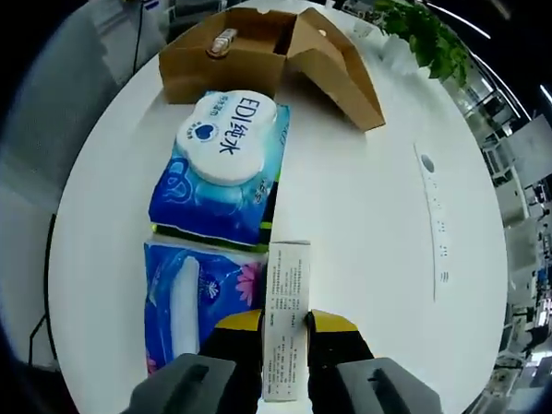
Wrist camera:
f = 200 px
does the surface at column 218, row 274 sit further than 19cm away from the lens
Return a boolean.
false
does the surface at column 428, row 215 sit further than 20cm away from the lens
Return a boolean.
true
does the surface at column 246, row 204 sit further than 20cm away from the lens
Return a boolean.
false
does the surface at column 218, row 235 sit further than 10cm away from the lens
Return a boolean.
true
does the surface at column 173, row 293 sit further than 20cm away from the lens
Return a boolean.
false
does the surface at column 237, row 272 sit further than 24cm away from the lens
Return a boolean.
false
